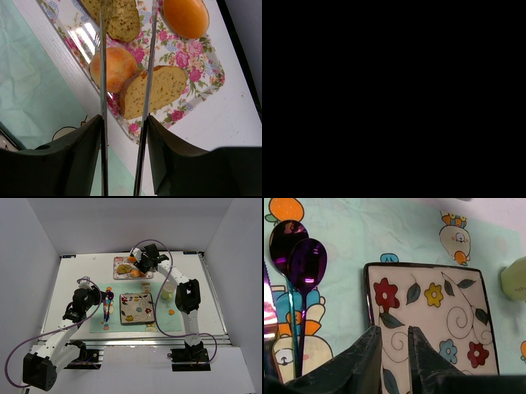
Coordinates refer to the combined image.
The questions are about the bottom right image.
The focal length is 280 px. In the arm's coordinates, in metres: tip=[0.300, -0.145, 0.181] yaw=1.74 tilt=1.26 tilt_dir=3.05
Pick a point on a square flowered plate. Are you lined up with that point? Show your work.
Square flowered plate: pixel (432, 312)
Going straight down, the gripper lands at: (297, 354)
Gap right in the image ≈ 0.168 m
Gap up in the image ≈ 0.065 m
Image right, in the arm's axes = (cos(yaw), sin(yaw)) = (cos(1.74), sin(1.74)) = (-0.168, 0.986)
Image up, in the arm's axes = (-sin(yaw), cos(yaw)) = (-0.986, -0.168)
Move = gap right * image right + gap up * image up = 0.168 * (-0.168, 0.986) + 0.065 * (-0.986, -0.168) = (-0.092, 0.155) m
Goal = tip + move = (0.300, -0.145) + (-0.092, 0.155) = (0.208, 0.010) m
Distance to move = sqrt((-0.092)^2 + 0.155^2) = 0.180 m
Lined up (within 0.02 m)? 0.180 >= 0.02, so no
